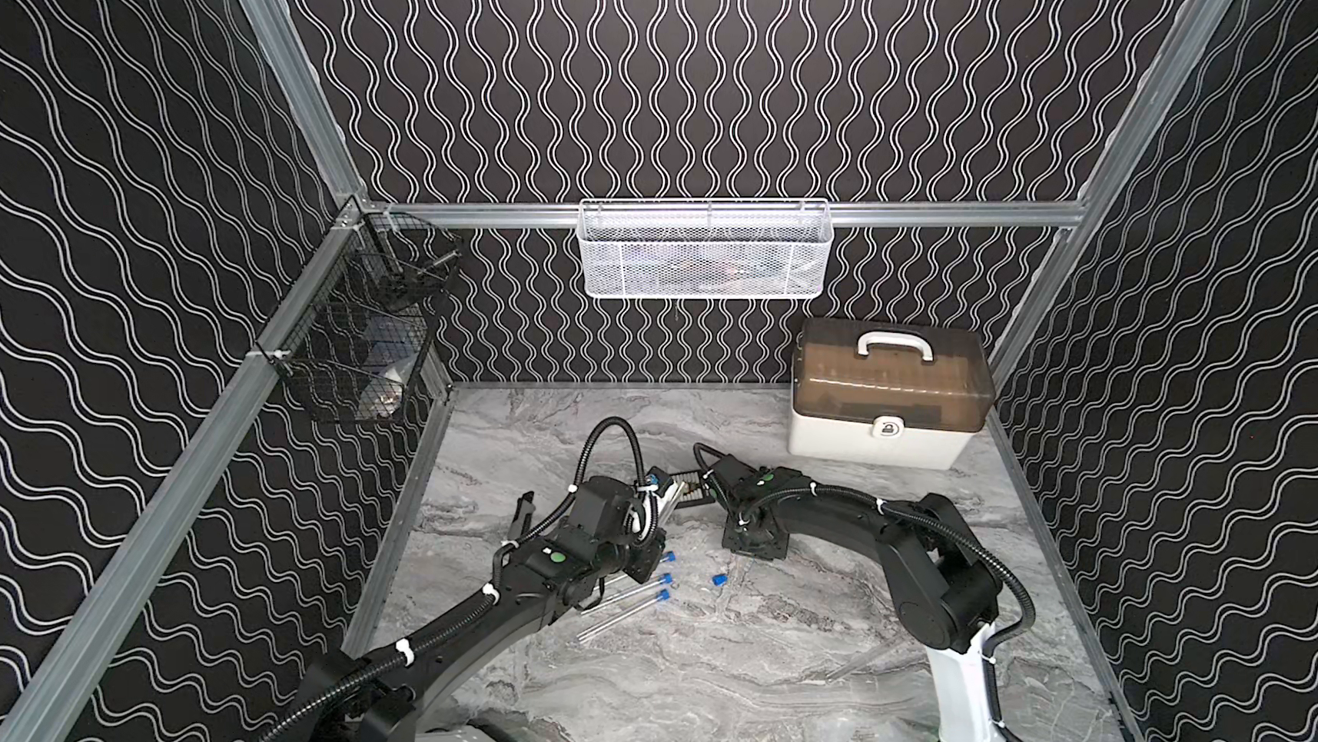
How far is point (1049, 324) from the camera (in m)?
1.071
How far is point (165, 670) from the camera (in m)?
0.597
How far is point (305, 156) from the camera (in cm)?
84.2
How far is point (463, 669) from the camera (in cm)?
49.6
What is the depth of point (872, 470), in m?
1.103
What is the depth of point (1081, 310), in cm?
98.7
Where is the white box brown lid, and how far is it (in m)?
(863, 392), 0.938 m
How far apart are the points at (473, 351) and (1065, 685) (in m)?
1.201
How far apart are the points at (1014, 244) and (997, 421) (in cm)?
39.4
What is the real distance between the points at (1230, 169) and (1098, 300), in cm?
25.4
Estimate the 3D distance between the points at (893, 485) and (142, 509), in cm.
106.1
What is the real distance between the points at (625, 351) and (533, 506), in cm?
38.4
